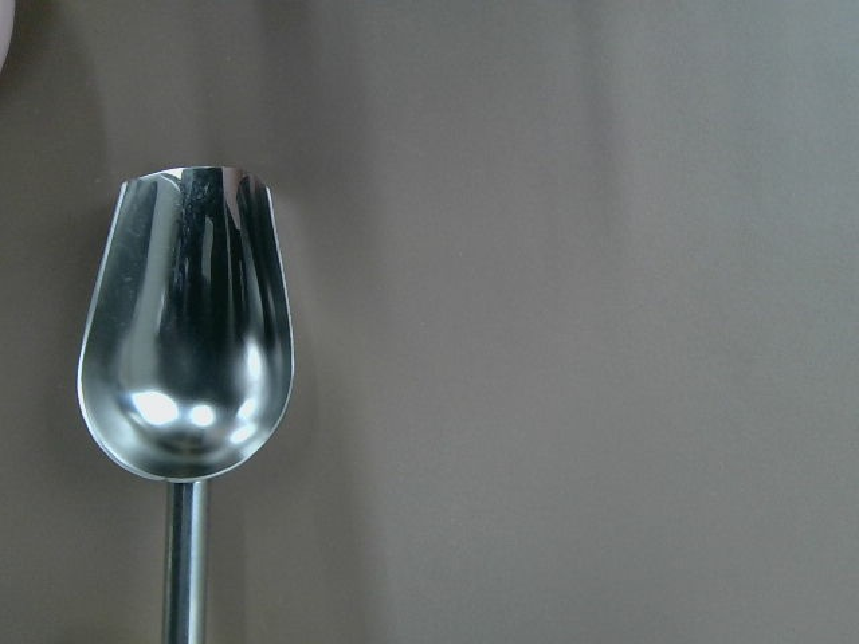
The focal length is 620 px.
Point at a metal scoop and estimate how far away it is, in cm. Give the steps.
Position in the image: (187, 334)
Edges: (76, 381), (279, 422)
Apparent size = sqrt((279 - 76)^2 + (422 - 381)^2) = 207 px
Actual size: about 9.3 cm
Depth = focal length * actual size / apparent size = 620 * 9.3 / 207 = 27.9 cm
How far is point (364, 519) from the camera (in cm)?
32.6
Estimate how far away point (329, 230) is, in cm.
31.2
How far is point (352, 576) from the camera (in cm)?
32.9
